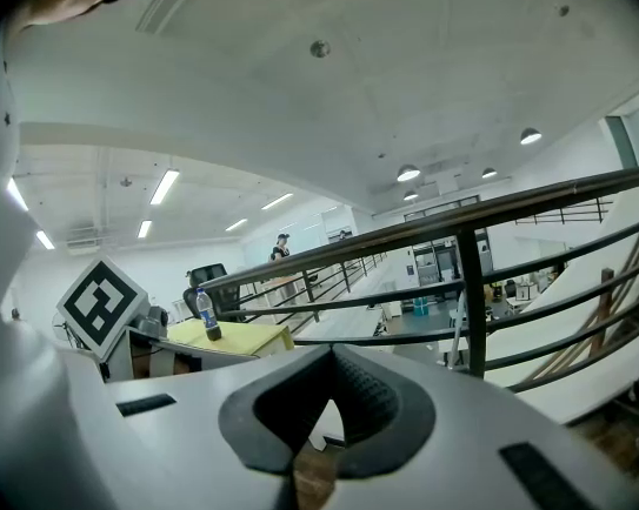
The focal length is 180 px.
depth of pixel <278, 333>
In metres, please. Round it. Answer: That's 0.6 m.
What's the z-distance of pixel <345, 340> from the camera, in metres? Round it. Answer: Maybe 0.7 m.
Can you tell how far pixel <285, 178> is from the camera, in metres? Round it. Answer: It's 2.5 m away.
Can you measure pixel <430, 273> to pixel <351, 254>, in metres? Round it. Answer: Estimated: 7.6 m.
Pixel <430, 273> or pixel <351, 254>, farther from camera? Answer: Farther: pixel <430, 273>
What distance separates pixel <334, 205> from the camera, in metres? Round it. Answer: Maybe 5.7 m.
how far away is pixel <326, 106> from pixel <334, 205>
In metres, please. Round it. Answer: approx 3.2 m
